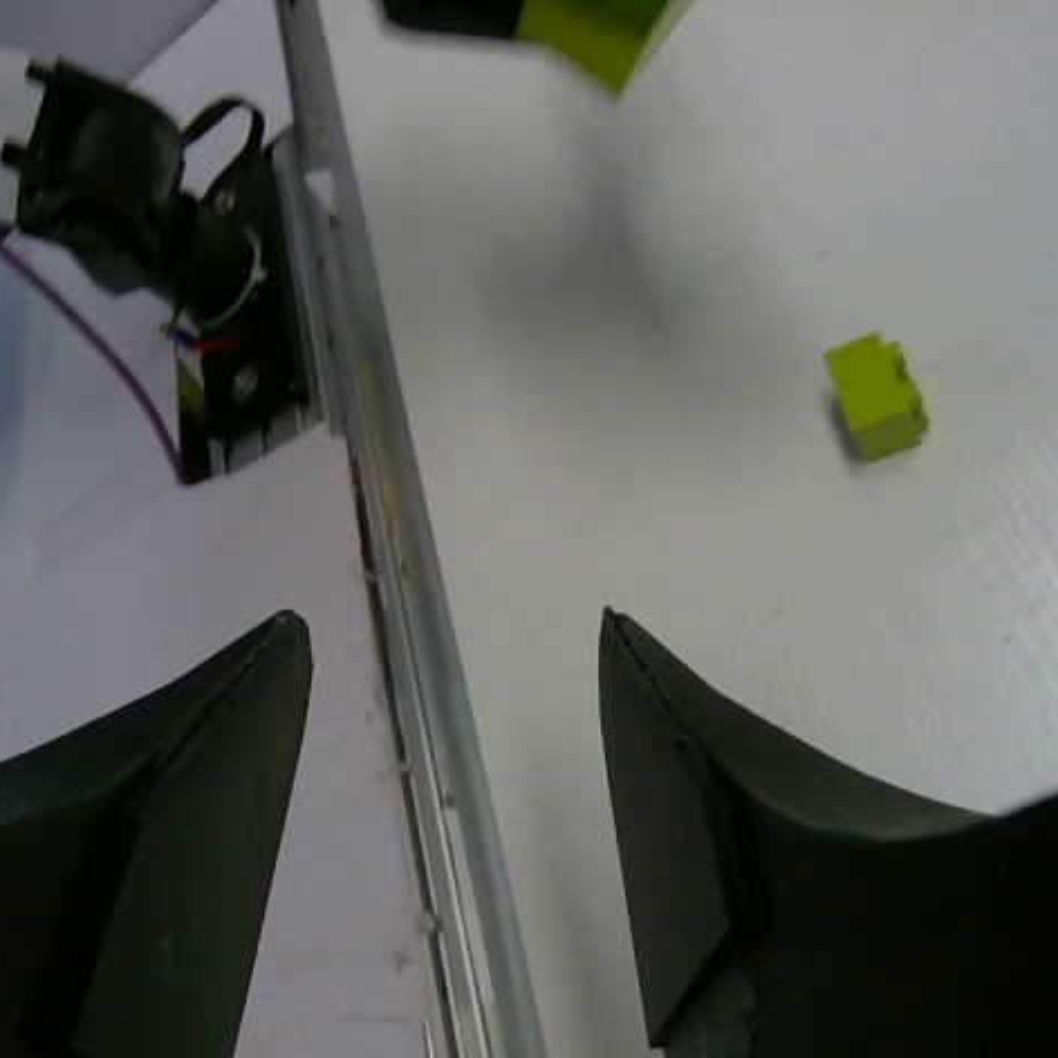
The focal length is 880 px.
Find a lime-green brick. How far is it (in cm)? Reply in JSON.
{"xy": [882, 402], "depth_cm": 28.7}
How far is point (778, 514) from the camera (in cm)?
32.8
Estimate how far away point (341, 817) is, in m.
0.391
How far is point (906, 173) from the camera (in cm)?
33.8
